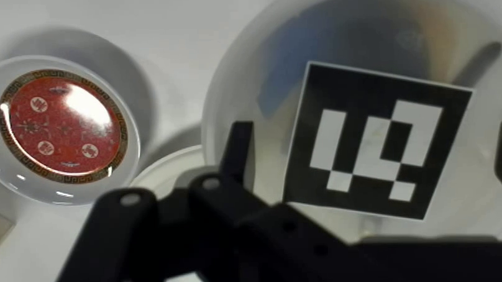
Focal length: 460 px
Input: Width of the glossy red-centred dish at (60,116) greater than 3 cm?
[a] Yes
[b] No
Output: a
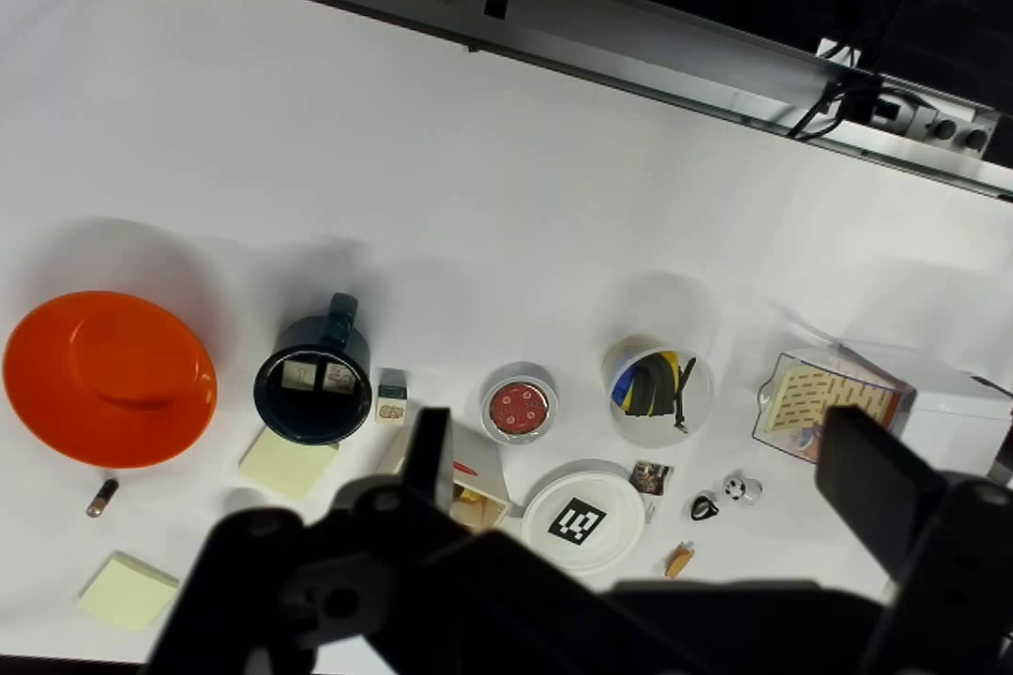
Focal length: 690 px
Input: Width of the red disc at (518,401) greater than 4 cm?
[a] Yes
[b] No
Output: a
